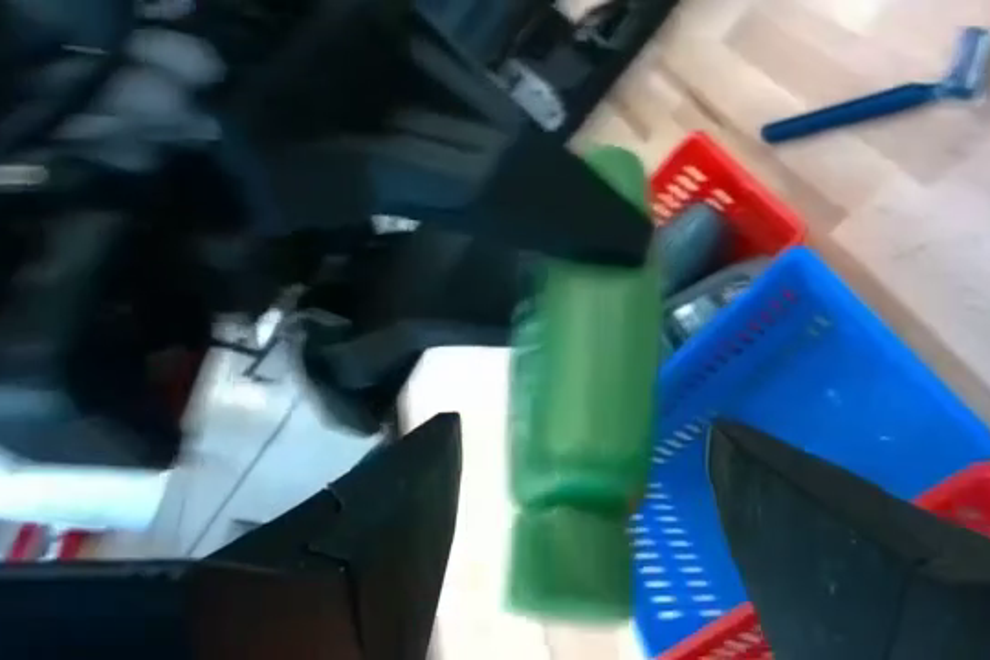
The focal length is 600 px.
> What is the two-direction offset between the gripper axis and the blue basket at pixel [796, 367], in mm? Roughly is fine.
right 117; down 56
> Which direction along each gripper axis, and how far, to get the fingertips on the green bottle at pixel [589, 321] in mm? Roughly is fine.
right 0; up 22; forward 3
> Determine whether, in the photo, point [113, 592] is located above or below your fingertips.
below
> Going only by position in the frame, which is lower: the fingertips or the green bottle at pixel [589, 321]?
the fingertips
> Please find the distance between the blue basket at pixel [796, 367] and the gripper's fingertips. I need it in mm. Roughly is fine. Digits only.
210
